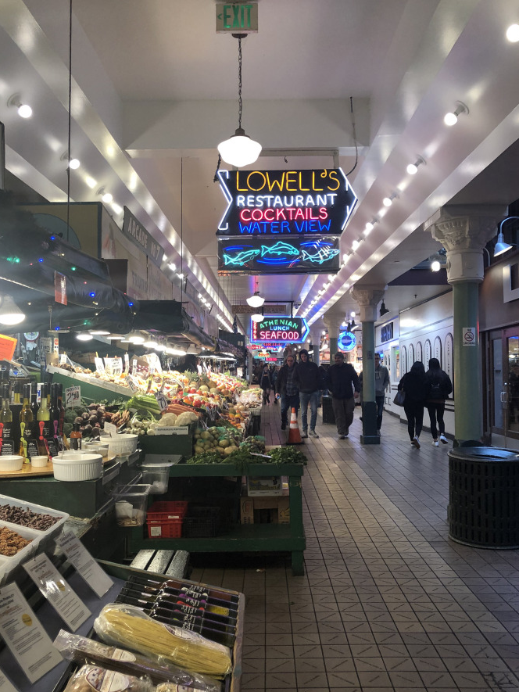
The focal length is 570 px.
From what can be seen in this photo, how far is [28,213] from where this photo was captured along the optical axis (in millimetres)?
2140

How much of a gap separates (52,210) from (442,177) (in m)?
4.36

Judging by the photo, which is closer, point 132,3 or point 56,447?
point 56,447

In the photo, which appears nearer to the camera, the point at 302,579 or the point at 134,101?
the point at 302,579

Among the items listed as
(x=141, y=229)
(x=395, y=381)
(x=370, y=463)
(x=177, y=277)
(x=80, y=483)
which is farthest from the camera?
(x=395, y=381)

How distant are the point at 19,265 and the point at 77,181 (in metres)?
4.86

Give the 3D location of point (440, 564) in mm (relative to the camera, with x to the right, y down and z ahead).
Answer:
(1570, 1894, 4894)

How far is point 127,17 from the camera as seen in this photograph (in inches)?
193

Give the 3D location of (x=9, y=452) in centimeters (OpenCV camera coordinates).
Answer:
(-153, 65, 344)

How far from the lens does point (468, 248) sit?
7092 millimetres

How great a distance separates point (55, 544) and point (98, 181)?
5384 mm

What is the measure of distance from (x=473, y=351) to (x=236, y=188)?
3.44 m

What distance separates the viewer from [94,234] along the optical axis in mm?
5034

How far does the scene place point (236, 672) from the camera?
6.36 feet

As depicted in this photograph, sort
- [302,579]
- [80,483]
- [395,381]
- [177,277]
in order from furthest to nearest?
[395,381]
[177,277]
[302,579]
[80,483]

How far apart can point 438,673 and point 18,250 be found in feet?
9.98

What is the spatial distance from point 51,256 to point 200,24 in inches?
137

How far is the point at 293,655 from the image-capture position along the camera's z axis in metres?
3.34

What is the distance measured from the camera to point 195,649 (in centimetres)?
198

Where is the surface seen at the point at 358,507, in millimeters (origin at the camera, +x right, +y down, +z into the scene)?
(1203, 1961, 6872)

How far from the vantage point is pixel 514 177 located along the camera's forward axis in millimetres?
5882

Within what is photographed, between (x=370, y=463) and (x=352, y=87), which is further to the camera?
(x=370, y=463)

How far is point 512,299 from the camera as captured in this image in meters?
10.4
